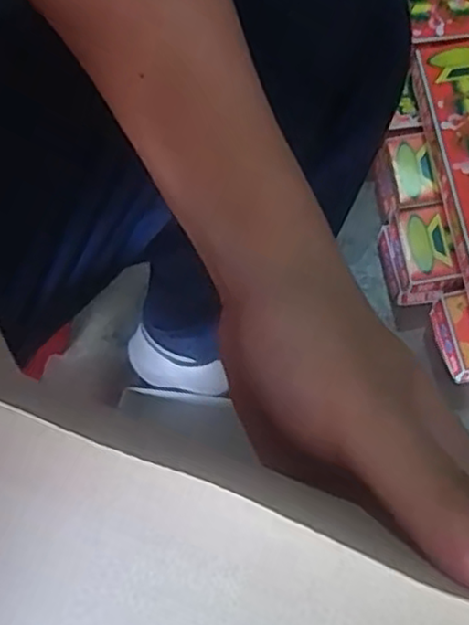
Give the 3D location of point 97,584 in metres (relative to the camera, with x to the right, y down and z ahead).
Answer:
(-0.037, 0.077, 0.197)

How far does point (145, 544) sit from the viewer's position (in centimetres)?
19.4

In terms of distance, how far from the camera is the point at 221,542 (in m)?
0.187

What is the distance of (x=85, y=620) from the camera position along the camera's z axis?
7.78 inches

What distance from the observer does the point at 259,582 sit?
183mm

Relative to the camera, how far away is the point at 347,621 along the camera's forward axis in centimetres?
17.4

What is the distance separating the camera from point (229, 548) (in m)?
0.187

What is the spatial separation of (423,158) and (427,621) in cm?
62.8

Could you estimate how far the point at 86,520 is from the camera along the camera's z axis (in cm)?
20.0

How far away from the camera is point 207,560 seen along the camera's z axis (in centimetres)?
18.8

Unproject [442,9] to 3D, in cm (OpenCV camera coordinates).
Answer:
(23.0, -33.3, 72.6)

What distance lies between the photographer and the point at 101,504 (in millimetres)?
199

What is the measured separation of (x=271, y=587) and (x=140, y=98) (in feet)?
0.581

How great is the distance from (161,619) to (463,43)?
0.697m

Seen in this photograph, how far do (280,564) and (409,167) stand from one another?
619 mm

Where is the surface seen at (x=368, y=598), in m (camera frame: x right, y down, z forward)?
(0.035, 0.074, 0.173)
